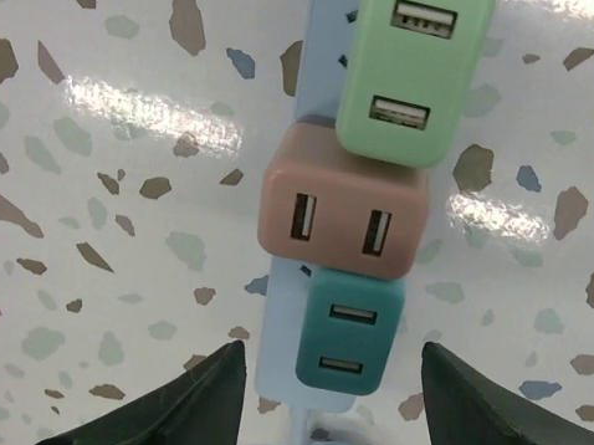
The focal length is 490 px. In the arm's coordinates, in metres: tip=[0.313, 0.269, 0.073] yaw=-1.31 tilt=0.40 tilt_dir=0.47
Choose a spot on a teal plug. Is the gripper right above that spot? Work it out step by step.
Teal plug: pixel (353, 313)
Going straight down, the gripper lands at: (332, 354)
Error right in the picture ≈ 0.006 m
Error up in the picture ≈ 0.020 m
Picture right, in the arm's axes = (cos(yaw), sin(yaw)) = (cos(-1.31), sin(-1.31)) = (0.258, -0.966)
Picture up, in the arm's axes = (-sin(yaw), cos(yaw)) = (0.966, 0.258)
Move = error right · picture right + error up · picture up = 0.006 · (0.258, -0.966) + 0.020 · (0.966, 0.258) = (0.021, -0.001) m
Goal = tip + move = (0.313, 0.269) + (0.021, -0.001) = (0.334, 0.268) m
Distance to move = √(0.021² + (-0.001)²) = 0.021 m
Lined up (within 0.02 m)? 0.021 ≥ 0.02, so no
